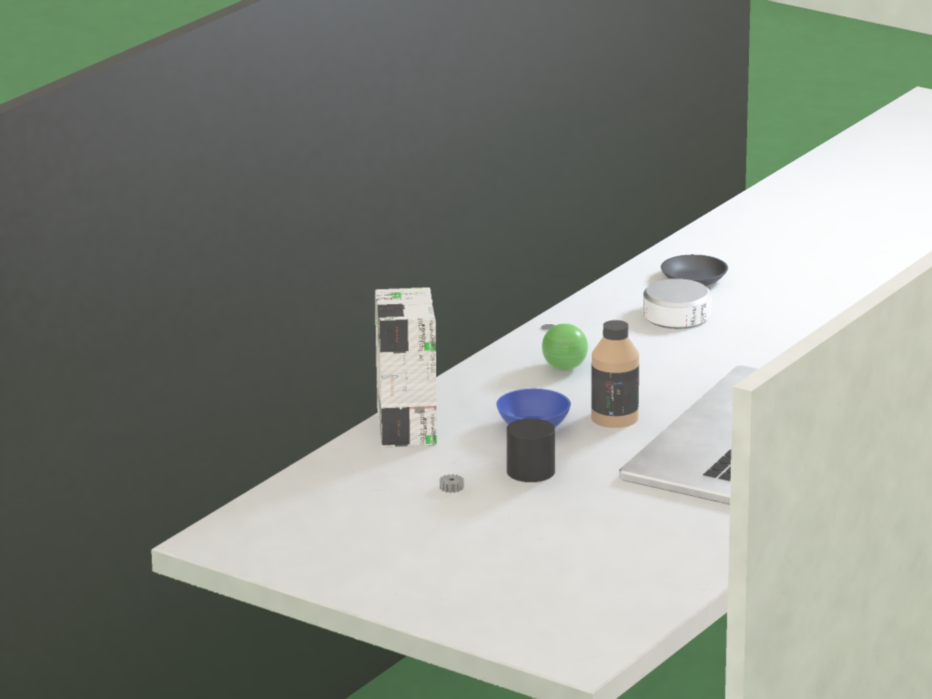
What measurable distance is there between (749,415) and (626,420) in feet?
2.668

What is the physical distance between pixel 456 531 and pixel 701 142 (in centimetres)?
153.9

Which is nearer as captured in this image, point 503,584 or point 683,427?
point 503,584

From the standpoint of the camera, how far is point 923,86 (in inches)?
273.63

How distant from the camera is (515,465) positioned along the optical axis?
3902 mm

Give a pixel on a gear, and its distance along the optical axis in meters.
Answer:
[451,483], 3.880 meters

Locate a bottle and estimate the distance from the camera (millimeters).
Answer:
(615, 378), 4008 millimeters

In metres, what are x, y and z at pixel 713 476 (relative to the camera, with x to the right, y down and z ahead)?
(0.278, 0.143, 3.885)

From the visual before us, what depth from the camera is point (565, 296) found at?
4.967m

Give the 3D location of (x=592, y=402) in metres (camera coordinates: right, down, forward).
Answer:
(0.147, 0.062, 4.044)

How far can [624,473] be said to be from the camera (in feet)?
12.796

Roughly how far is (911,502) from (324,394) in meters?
1.139

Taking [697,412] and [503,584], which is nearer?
[503,584]

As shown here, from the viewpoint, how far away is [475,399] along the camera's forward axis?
4111 millimetres

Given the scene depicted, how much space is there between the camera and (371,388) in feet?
15.084

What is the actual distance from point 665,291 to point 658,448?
1.325 feet

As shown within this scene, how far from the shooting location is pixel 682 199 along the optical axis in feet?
17.029

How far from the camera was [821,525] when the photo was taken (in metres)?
3.405

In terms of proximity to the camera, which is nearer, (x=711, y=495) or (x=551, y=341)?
(x=711, y=495)
